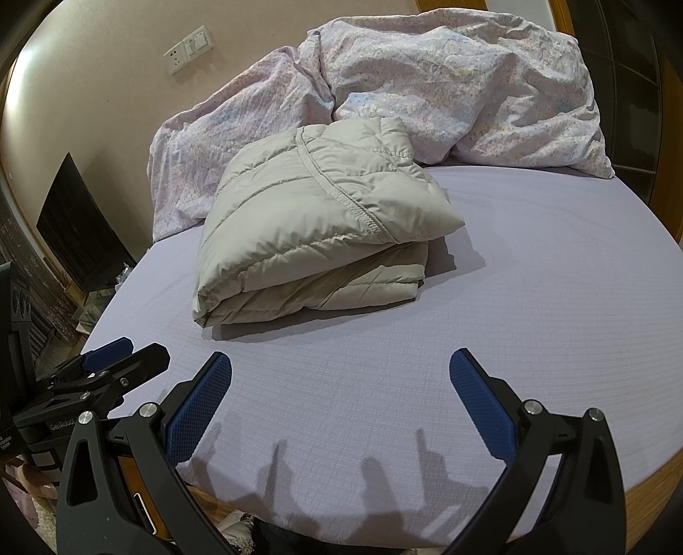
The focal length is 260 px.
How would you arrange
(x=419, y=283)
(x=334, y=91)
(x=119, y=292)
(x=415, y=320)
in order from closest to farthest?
1. (x=415, y=320)
2. (x=419, y=283)
3. (x=334, y=91)
4. (x=119, y=292)

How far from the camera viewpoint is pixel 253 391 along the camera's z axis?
0.224m

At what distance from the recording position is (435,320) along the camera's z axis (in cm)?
22.7

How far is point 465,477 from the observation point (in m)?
0.125

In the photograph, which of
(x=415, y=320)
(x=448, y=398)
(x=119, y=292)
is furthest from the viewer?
(x=119, y=292)

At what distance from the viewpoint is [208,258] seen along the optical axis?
0.818 ft

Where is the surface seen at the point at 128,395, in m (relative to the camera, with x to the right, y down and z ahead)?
(-0.266, 0.149, 0.226)

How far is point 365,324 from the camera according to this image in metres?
0.246

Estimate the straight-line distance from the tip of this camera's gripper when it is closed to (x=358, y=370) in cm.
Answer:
9.6

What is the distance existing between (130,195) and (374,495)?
48.55 inches

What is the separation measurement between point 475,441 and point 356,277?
0.574 ft

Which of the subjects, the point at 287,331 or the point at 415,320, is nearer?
the point at 415,320

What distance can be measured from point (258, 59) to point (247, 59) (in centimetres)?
3.1

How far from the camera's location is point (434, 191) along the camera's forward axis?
24.1cm

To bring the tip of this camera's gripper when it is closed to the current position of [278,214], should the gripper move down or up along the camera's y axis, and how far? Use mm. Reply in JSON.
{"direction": "up", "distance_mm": 92}

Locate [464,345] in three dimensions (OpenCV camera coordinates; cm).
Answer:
(10.4, 5.7, 20.0)

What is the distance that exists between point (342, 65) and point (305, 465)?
595mm

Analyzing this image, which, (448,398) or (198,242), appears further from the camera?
(198,242)

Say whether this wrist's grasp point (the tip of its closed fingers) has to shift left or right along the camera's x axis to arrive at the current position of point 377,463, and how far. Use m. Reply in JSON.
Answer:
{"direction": "right", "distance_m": 0.026}

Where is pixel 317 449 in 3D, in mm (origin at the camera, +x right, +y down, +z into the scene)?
(-18, 133, 172)

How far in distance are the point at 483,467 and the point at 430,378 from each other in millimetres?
85

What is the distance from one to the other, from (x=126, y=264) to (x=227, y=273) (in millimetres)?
1036

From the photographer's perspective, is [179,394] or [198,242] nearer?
[179,394]

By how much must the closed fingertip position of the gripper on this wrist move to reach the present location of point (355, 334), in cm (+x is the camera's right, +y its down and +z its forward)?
(1.3, 1.7, 11.1)

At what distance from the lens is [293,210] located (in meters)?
0.224

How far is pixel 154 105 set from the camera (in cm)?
55.1

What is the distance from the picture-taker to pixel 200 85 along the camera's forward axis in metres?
0.517
